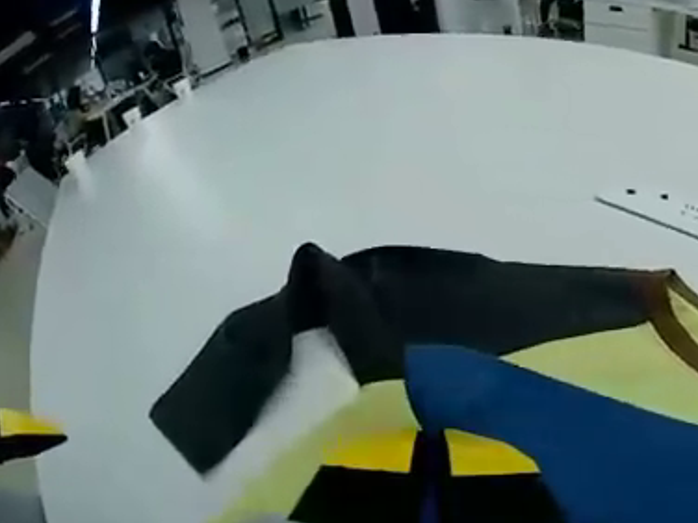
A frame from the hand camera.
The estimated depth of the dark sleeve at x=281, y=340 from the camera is 27.1 centimetres.
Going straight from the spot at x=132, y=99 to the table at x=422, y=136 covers 486.2 centimetres.
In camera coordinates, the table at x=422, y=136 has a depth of 46.0 centimetres.
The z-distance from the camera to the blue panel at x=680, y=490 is 11.2 centimetres.
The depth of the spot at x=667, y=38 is 146.6 centimetres.
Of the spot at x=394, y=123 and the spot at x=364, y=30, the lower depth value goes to the spot at x=394, y=123.
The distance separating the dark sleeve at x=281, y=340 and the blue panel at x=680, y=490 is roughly 26.2 centimetres.
